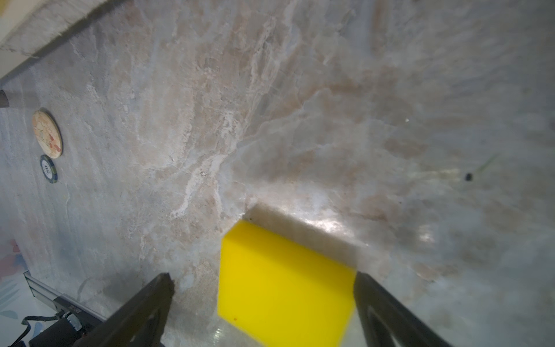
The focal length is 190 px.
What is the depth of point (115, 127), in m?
0.191
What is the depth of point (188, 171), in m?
0.163
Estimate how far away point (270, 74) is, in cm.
11.4
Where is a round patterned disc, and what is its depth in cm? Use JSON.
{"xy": [47, 133], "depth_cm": 24.5}
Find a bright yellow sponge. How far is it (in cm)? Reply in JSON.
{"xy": [286, 299], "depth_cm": 11.7}
